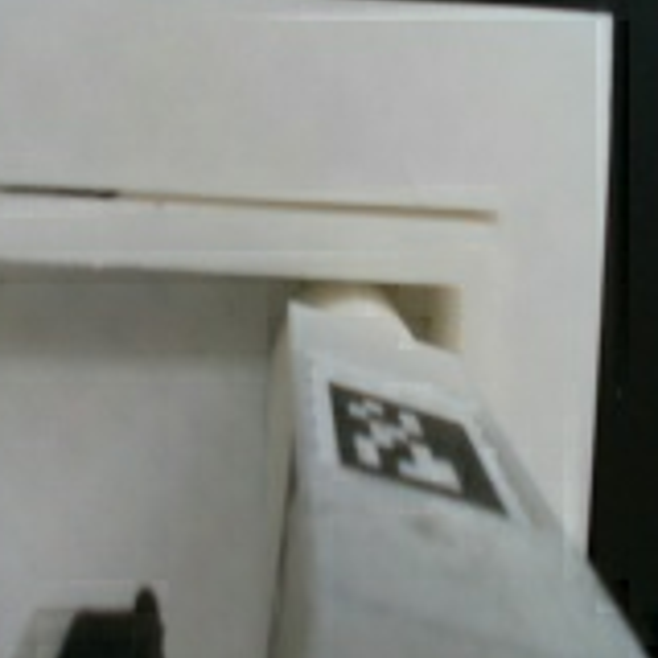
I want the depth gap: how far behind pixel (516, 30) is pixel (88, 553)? 3.2cm.
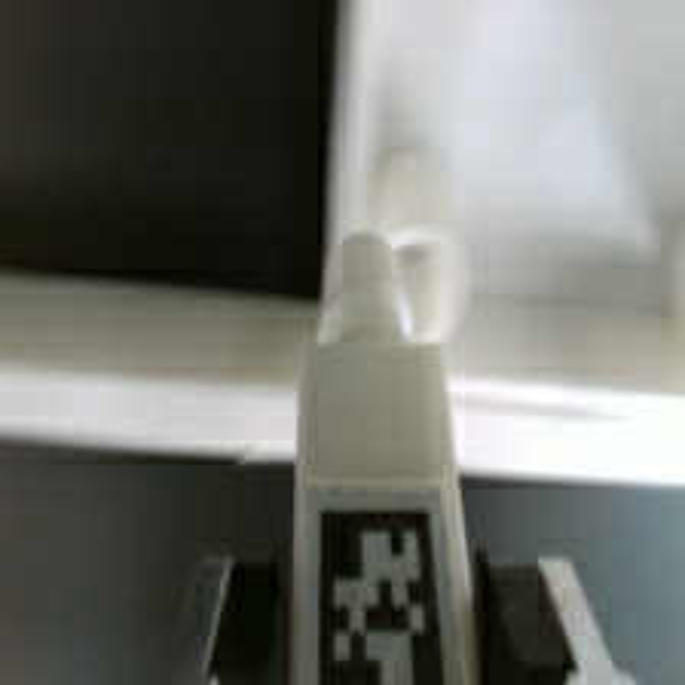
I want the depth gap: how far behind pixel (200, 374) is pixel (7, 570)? 10.8cm.
